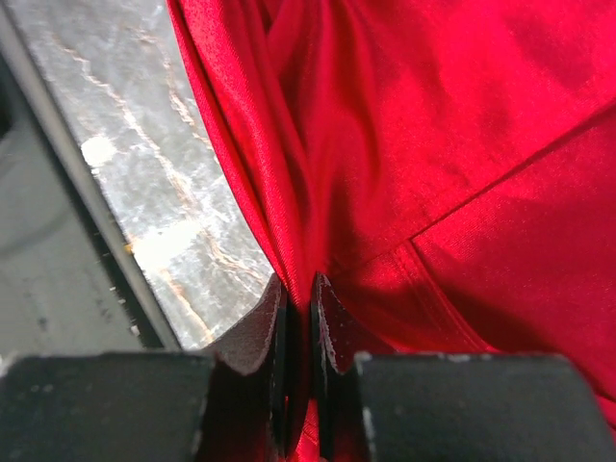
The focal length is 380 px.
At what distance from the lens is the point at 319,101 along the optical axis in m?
0.136

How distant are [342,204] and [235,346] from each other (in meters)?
0.075

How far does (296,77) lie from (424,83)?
0.046 metres

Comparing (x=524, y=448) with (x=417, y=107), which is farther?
(x=417, y=107)

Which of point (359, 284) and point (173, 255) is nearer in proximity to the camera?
point (359, 284)

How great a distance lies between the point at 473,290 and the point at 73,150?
204 mm

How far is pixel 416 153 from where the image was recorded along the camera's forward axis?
0.134 metres

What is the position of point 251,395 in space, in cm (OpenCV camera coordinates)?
(-0.7, 2.2, 5.1)

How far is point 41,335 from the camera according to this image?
22.2 centimetres

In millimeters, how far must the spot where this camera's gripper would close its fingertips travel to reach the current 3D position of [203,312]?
62

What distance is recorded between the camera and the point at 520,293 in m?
0.128

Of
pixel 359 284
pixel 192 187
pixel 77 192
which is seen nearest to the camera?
pixel 359 284

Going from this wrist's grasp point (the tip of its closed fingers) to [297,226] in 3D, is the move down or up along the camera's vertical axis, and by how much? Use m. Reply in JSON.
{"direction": "up", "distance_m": 0.023}

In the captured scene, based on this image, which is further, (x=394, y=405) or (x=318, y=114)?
(x=318, y=114)

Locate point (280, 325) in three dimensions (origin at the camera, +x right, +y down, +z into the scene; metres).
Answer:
(-0.007, 0.025, 0.101)

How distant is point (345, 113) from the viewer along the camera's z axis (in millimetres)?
136

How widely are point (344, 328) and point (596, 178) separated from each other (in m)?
0.094

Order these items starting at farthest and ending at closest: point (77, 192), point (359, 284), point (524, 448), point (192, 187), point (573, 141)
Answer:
1. point (77, 192)
2. point (192, 187)
3. point (359, 284)
4. point (573, 141)
5. point (524, 448)

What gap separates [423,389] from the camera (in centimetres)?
3.2

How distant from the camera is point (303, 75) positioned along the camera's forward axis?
137mm

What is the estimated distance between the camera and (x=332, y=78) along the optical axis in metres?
0.135

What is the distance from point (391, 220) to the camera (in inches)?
5.45

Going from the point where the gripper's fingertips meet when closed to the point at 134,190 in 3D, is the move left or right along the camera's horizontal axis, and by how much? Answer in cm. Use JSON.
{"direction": "left", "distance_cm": 8.4}

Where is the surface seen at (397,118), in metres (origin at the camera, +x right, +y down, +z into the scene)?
(0.033, -0.041, 0.135)

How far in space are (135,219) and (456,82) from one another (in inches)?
6.19

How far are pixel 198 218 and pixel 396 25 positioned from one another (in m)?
0.114

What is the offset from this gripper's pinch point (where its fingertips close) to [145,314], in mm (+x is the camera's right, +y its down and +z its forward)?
(-83, 23, 48)
